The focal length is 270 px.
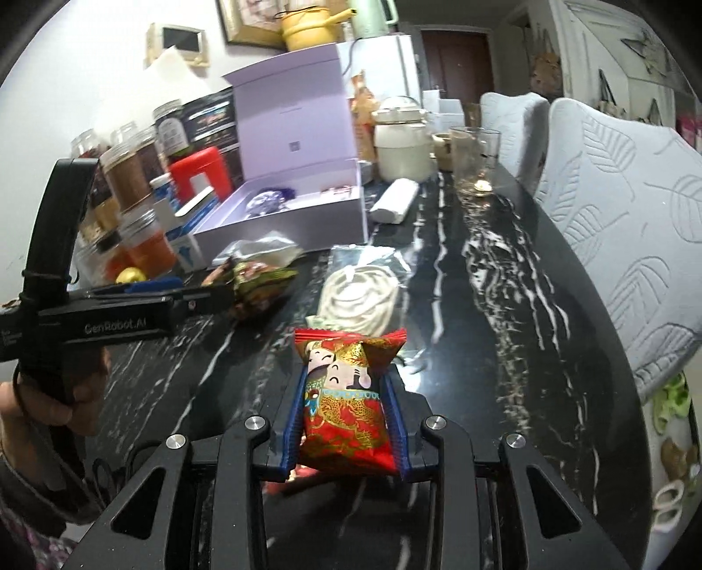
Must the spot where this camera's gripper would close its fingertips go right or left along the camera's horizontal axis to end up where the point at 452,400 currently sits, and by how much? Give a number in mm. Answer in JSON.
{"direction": "right", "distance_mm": 68}

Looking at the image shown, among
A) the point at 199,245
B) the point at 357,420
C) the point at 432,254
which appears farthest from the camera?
the point at 199,245

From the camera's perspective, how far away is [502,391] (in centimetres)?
15.1

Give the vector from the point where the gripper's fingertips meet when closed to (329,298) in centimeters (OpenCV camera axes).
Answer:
(-1.4, -3.7, 9.5)

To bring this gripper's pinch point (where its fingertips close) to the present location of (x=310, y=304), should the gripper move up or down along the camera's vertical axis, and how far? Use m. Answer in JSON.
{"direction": "up", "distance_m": 0.032}

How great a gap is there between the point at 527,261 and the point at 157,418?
1.285ft

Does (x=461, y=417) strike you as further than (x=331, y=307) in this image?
No

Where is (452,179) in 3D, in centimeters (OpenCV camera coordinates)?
(20.6, -23.2, 45.4)

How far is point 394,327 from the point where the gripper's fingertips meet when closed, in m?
0.093

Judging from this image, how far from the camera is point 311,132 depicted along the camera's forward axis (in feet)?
1.399

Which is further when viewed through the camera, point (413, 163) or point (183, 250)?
point (413, 163)

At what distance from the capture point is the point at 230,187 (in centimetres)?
44.1

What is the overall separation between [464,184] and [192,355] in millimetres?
447

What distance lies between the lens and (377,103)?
0.406 metres

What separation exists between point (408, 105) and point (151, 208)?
435 millimetres

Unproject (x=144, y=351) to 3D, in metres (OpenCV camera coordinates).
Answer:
(-0.228, 0.059, 0.241)

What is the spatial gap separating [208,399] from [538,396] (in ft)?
0.804

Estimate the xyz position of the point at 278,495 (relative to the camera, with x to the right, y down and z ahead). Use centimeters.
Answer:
(-4.0, 11.6, 12.6)

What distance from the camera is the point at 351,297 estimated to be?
21.8cm

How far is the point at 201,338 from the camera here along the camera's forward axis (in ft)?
0.797

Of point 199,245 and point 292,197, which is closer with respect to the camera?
point 199,245

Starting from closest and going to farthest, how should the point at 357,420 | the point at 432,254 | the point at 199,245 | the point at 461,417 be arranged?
the point at 357,420
the point at 461,417
the point at 432,254
the point at 199,245

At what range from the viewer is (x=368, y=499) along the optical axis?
4.70 inches

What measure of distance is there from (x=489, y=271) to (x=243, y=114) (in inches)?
20.38

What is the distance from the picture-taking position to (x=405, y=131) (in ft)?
1.213

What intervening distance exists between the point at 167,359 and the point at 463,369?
0.886ft

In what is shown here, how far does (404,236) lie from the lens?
315 mm
